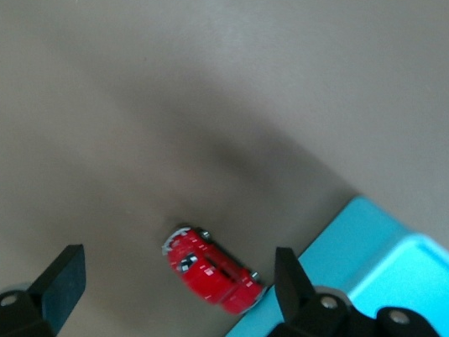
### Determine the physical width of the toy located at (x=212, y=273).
5.1 cm

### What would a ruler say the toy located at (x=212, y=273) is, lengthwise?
10.8 cm

